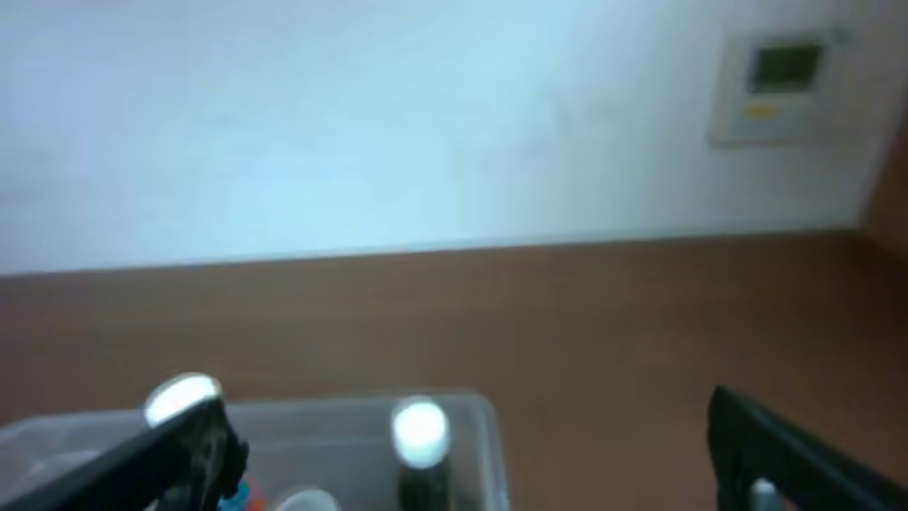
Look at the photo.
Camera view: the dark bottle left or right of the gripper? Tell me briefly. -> Hmm, left.
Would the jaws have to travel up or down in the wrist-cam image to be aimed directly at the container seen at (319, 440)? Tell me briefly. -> Down, as the camera sees it.
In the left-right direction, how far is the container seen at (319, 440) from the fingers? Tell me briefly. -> Just about 9.2 cm to the left.
